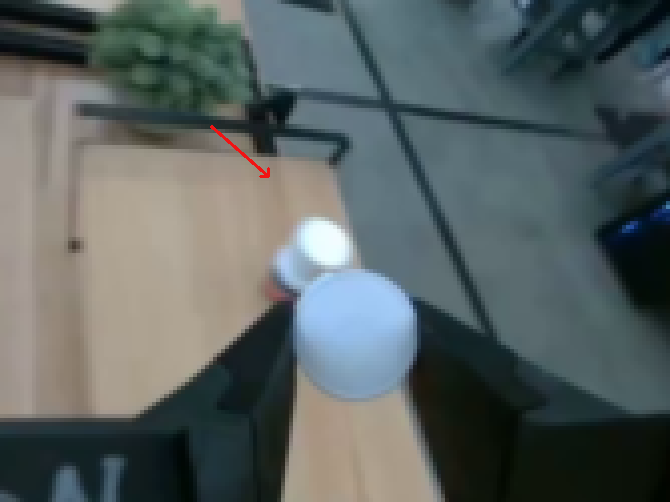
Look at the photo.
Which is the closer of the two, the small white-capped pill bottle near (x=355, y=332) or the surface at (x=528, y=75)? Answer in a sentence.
That would be the small white-capped pill bottle near (x=355, y=332).
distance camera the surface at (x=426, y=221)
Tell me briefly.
5.5 feet, roughly.
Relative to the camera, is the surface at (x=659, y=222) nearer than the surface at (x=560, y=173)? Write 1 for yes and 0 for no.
1
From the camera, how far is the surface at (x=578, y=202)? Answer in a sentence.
I'd say 7.5 feet.
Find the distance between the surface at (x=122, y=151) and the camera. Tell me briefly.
Depth: 1.0 feet.
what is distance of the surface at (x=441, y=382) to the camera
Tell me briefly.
Estimated at 0.3 feet.
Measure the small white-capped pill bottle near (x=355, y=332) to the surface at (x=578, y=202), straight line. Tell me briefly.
Looks like 8.2 feet.
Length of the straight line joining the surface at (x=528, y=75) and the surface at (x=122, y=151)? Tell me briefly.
Looks like 9.5 feet.
